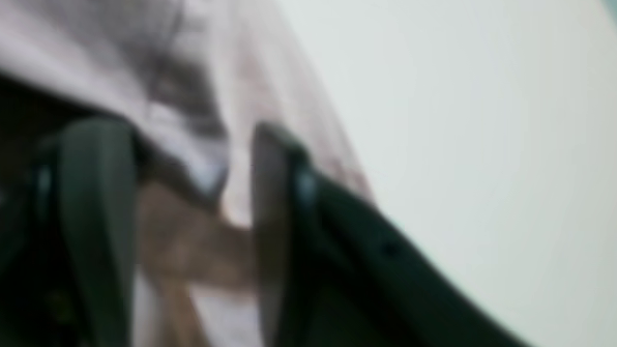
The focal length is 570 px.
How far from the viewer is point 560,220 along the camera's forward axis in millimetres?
294

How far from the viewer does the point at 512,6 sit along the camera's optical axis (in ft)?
1.039

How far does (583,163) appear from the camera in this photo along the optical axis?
327 millimetres

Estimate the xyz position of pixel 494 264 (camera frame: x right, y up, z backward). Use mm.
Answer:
(72, -37, -245)

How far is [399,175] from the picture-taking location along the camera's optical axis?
0.218 meters

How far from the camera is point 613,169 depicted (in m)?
0.350

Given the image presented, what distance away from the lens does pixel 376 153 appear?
8.31 inches

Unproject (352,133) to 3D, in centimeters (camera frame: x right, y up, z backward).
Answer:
(1.4, 1.4, -20.5)

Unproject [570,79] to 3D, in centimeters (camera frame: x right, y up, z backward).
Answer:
(13.7, 5.0, -34.4)

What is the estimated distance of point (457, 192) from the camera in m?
0.241

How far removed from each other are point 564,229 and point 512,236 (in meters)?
0.047

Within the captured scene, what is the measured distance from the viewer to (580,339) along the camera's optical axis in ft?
0.914

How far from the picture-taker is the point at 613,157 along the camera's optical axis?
1.161 feet
